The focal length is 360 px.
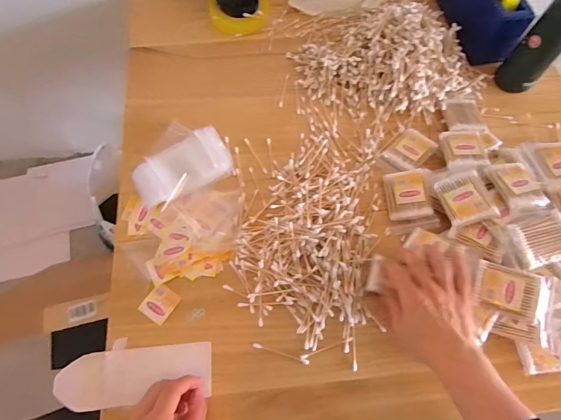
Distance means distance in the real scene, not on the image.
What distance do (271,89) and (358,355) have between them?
1.539 ft

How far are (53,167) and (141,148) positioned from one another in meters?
1.216

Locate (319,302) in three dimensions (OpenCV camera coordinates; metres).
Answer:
(0.054, 0.127, 0.488)

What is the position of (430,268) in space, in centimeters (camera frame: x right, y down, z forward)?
(19.0, 7.4, 45.4)

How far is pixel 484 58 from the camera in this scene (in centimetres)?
66.9

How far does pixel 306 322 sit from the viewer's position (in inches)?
18.97

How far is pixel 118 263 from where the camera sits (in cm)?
53.0

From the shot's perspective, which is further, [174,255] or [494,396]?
[174,255]

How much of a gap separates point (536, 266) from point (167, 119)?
58.8 cm

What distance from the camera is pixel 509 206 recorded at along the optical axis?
49.8 cm

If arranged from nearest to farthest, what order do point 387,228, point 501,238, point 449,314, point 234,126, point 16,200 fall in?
point 449,314, point 501,238, point 387,228, point 234,126, point 16,200

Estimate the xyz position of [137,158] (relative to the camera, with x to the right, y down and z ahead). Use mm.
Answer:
(-234, -85, 585)

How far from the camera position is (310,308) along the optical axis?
487mm

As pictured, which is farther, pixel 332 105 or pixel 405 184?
pixel 332 105

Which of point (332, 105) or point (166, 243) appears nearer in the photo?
point (166, 243)

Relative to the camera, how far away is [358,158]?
1.939ft

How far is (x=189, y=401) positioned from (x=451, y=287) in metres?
0.347

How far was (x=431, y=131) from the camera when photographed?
0.628m

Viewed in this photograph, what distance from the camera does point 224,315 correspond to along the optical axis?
1.603 feet

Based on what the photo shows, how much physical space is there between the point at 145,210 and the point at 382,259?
1.209 ft

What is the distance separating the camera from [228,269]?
513 millimetres

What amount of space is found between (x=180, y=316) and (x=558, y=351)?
498mm

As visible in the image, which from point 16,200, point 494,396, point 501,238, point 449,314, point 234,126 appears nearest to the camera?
point 494,396
